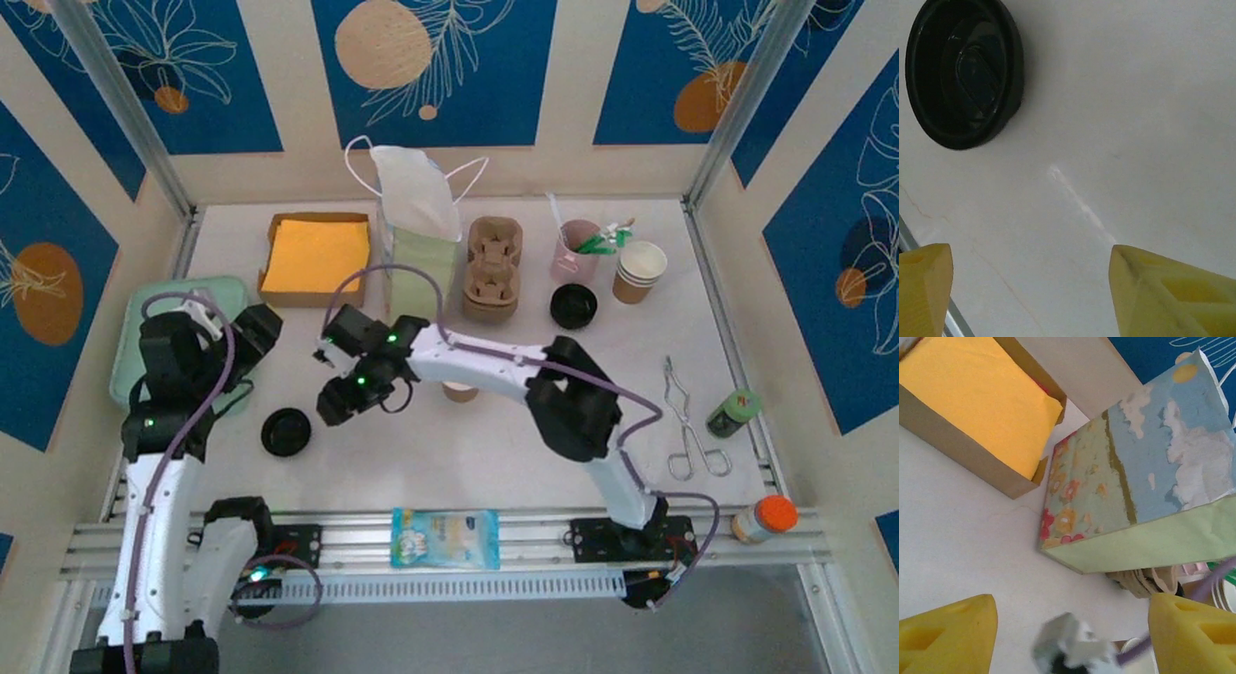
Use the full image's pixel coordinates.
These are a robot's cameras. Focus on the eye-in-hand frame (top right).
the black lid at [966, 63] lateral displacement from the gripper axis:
left: 0.040 m
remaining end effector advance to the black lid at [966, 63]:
0.124 m
